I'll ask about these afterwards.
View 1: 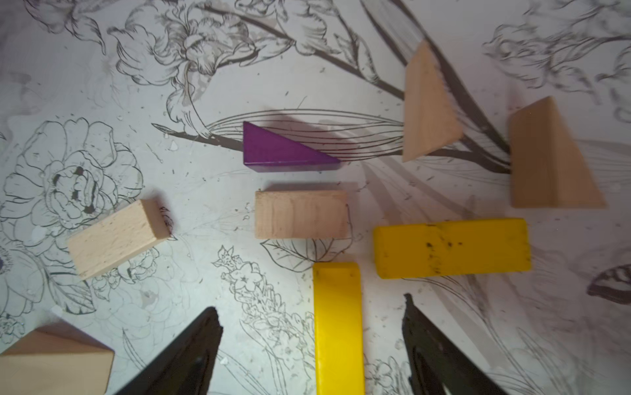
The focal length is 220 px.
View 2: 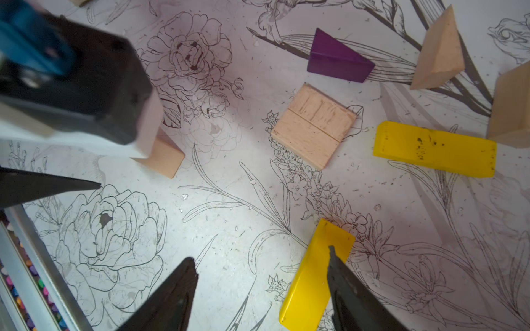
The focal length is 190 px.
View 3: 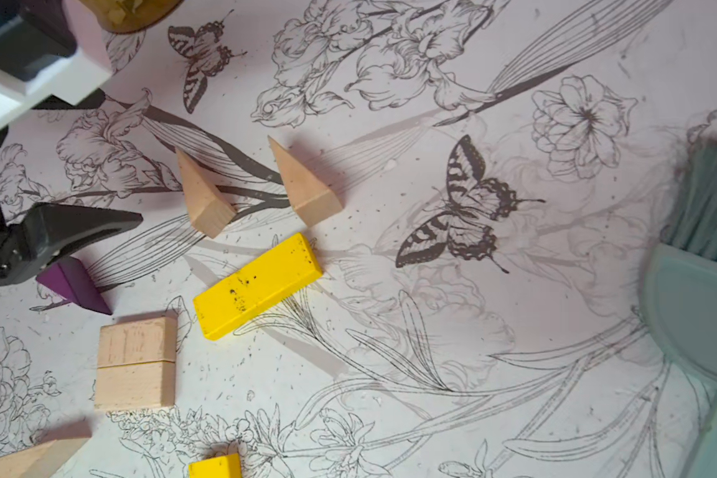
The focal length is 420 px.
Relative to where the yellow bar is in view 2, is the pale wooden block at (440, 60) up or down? Up
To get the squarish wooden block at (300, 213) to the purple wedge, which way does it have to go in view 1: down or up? Up
